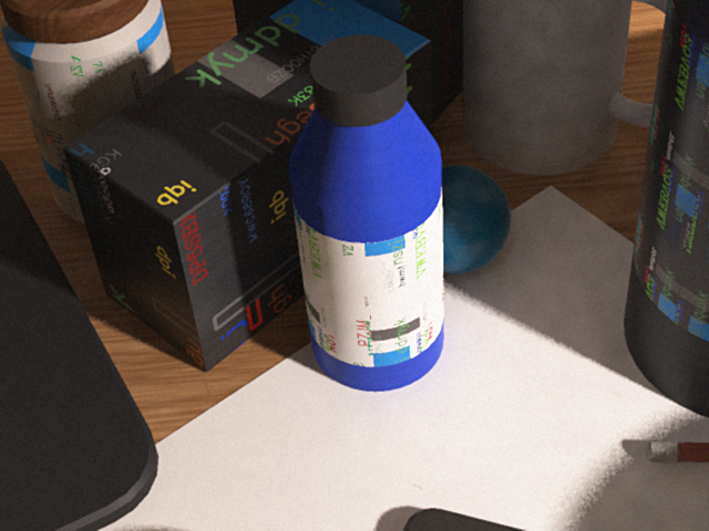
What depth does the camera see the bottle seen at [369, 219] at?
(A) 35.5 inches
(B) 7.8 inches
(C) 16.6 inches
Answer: (C)
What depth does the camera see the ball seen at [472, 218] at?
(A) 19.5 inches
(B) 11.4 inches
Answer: (A)
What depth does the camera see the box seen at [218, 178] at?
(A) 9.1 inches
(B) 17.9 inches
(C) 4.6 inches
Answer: (B)
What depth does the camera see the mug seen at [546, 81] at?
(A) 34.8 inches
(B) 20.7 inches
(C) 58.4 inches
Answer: (B)
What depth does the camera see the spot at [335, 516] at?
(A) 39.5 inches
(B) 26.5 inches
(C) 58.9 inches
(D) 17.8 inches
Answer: (D)
